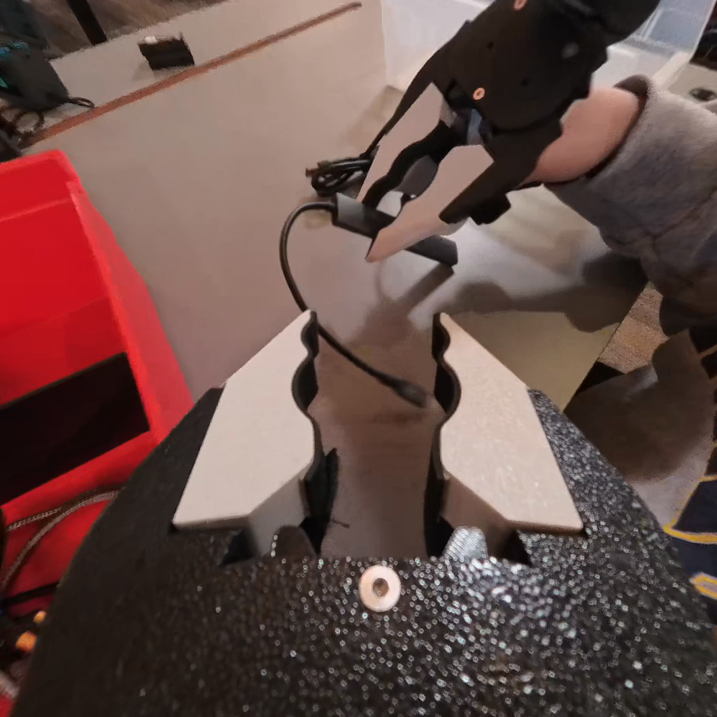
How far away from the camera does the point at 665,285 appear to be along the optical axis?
260mm

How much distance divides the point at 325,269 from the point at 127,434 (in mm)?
183

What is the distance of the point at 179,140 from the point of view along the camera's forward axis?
0.389 m

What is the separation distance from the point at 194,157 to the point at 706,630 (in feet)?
1.549

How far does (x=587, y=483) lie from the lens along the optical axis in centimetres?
6.7

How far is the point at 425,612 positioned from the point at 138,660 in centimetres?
3.7

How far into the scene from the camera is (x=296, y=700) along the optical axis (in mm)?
42

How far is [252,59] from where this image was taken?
0.473 m

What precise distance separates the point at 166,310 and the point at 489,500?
286 millimetres

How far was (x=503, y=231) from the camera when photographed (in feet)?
1.009

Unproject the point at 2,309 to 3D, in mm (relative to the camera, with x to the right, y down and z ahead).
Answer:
(-249, -37, 256)

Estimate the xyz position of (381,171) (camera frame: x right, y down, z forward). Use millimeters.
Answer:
(17, -124, 221)

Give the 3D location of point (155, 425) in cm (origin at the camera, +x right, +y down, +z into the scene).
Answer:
(-7.2, 2.3, 12.9)

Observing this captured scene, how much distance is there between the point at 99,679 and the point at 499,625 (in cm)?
5.0

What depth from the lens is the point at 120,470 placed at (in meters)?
0.221

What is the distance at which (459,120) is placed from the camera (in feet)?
0.680

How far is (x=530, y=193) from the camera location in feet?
1.090

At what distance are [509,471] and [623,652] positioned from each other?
30 millimetres
